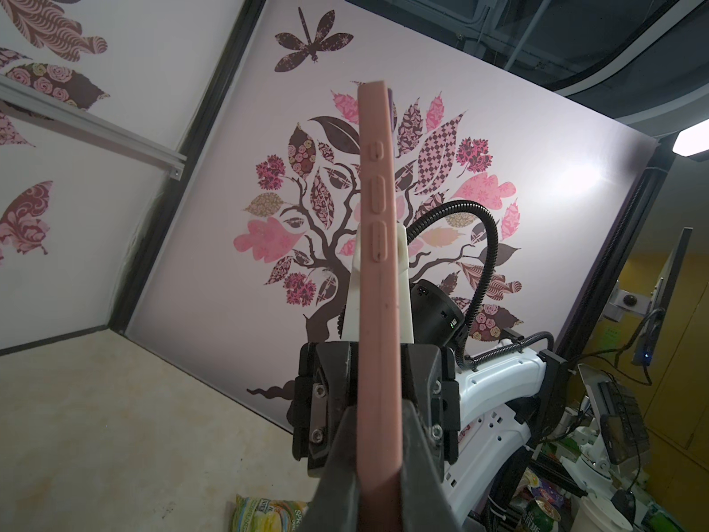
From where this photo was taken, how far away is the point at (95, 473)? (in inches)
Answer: 18.2
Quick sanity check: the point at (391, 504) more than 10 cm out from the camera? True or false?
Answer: false
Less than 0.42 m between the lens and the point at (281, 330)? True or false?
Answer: false
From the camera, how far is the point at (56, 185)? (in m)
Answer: 0.587
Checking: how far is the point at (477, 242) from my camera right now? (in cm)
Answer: 69.8
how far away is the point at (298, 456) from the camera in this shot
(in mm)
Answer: 186
